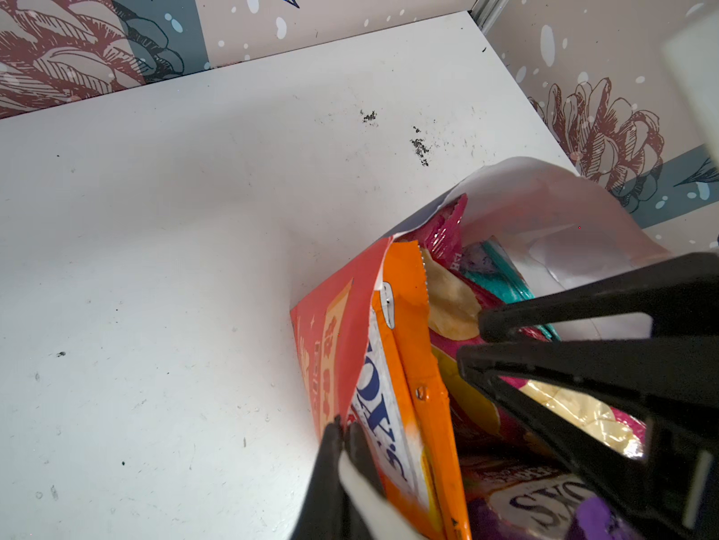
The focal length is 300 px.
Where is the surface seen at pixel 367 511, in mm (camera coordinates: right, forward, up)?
(1, 61, -44)

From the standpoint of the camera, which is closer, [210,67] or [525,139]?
[210,67]

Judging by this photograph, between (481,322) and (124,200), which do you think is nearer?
(481,322)

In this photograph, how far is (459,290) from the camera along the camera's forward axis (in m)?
0.180

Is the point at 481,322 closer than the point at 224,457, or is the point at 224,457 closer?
the point at 481,322

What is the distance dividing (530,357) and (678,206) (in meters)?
0.653

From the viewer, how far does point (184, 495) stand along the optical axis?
0.916 ft

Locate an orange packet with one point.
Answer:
[413, 326]

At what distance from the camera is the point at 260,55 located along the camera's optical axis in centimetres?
44.7

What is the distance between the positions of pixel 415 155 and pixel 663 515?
1.462ft

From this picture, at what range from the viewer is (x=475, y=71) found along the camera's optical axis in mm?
568

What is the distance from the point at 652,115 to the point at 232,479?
76.3cm

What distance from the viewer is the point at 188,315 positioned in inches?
12.55

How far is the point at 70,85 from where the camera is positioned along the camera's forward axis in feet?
1.102

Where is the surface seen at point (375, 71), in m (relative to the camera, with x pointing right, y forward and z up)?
(0.026, 0.495, 0.305)

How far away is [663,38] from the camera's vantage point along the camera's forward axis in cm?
46.7

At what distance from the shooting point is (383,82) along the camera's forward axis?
1.619 ft

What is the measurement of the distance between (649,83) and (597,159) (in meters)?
0.129
